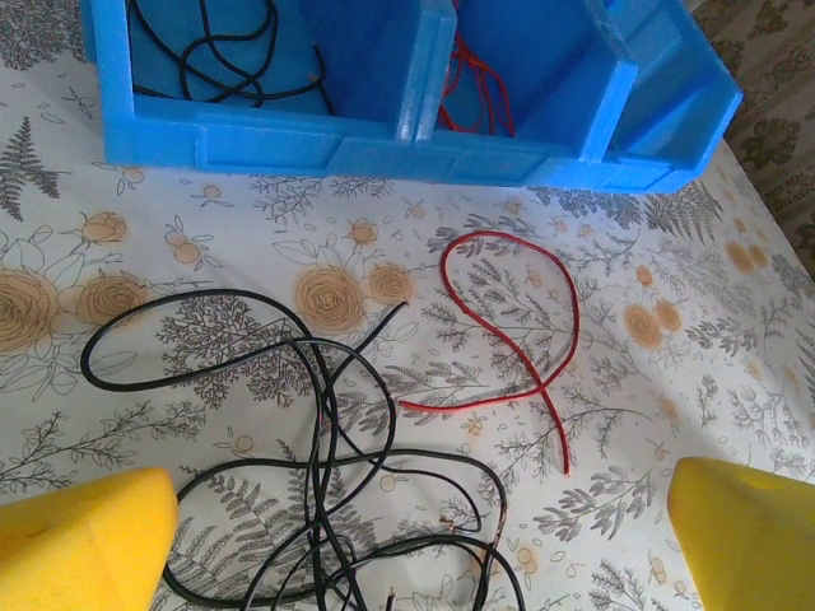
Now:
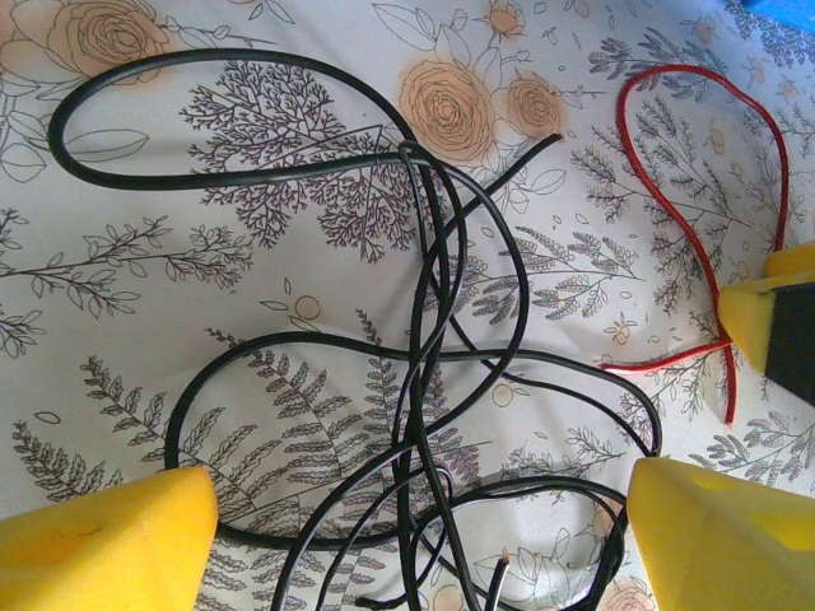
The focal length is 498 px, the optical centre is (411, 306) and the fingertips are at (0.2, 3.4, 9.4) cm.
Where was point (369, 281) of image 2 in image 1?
[284, 420]
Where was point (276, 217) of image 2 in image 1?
[220, 388]
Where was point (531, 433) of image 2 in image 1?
[413, 507]
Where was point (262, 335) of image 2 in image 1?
[215, 465]
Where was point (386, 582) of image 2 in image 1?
out of view
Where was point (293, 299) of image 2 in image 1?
[234, 439]
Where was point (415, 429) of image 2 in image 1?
[320, 513]
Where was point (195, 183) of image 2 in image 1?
[167, 378]
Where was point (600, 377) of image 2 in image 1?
[460, 461]
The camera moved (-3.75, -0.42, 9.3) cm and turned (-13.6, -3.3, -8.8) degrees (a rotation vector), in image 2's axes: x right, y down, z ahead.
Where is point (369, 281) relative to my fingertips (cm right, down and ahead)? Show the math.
Same point in image 1: (284, 420)
Lens distortion: small
Corrected for the turn = (284, 420) rotated by (13.6, 3.3, 8.8) degrees = (310, 282)
Shift in x = 310 - 369 = -59 px
Pixels from centre = 310 - 411 = -101 px
Depth = (focal length × move right - pixels from centre × move ahead) / shift = (498 × (-3.75) - (-101) × 9.3) / (-59) = (-1867.5 - (-939.3)) / (-59) = -928.2 / (-59) = 15.7 cm
Right of the camera = (x - centre x) × depth / focal length = (369 - 411) × 15.7 / 498 = -1.3 cm
Down from the camera = (y - centre y) × depth / focal length = (281 - 306) × 15.7 / 498 = -0.8 cm
Offset = (right, down, depth) - fingertips = (-1.3, -0.8, 15.7) - (0.2, 3.4, 9.4) = (-1.5, -4.2, 6.3) cm
Between the fingers? no
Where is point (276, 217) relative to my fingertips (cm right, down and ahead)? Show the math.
Same point in image 1: (220, 388)
Lens distortion: small
Corrected for the turn = (220, 388) rotated by (13.6, 3.3, 8.8) degrees = (252, 242)
Shift in y = 242 - 217 = 25 px
Pixels from centre = 242 - 306 = -64 px
Depth = (focal length × move down - pixels from centre × move ahead) / shift = (498 × (-0.42) - (-64) × 9.3) / 25 = (-209.16 - (-595.2)) / 25 = 386.04 / 25 = 15.4 cm
Right of the camera = (x - centre x) × depth / focal length = (276 - 411) × 15.4 / 498 = -4.2 cm
Down from the camera = (y - centre y) × depth / focal length = (217 - 306) × 15.4 / 498 = -2.8 cm
Offset = (right, down, depth) - fingertips = (-4.2, -2.8, 15.4) - (0.2, 3.4, 9.4) = (-4.4, -6.2, 6.0) cm
Between the fingers? no
